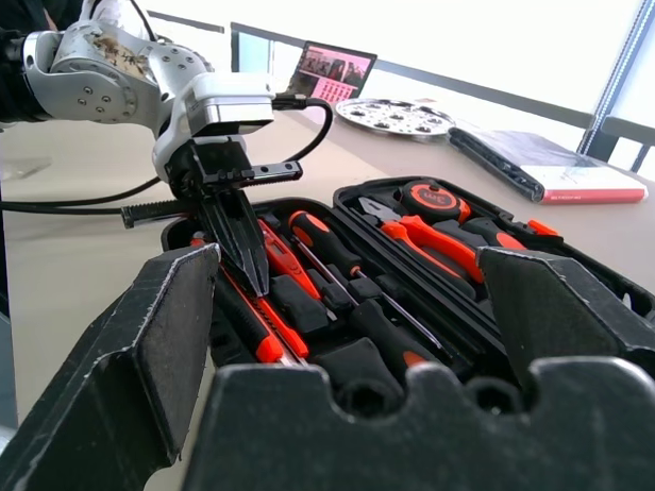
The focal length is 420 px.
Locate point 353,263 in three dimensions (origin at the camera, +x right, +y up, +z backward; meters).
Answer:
(0.018, -0.012, -0.303)

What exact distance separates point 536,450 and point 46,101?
337mm

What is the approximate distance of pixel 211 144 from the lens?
266 millimetres

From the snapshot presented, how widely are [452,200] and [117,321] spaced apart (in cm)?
37.9

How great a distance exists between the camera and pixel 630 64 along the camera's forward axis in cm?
72.8

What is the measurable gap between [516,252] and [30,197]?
0.437 m

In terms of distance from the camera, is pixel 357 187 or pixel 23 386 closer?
pixel 23 386

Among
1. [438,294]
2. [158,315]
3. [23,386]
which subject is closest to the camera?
[158,315]

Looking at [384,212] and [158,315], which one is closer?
[158,315]

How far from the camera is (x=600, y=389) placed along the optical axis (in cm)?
4.9

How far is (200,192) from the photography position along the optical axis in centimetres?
27.0

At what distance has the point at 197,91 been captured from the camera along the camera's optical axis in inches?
8.61

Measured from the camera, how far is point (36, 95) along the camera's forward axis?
0.273m

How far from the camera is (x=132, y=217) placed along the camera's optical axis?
0.254 meters

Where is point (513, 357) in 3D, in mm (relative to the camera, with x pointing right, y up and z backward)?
(38, -23, -87)

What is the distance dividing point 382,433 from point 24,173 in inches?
19.75

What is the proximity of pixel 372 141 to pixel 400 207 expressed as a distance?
0.296 m

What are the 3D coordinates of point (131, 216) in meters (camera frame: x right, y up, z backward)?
(-0.120, 0.018, -0.254)

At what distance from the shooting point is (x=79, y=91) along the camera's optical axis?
0.275 m

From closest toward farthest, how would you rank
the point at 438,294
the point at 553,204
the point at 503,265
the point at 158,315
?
the point at 158,315, the point at 503,265, the point at 438,294, the point at 553,204

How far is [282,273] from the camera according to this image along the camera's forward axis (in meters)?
0.291

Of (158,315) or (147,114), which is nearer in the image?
(158,315)

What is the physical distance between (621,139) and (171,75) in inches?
31.75
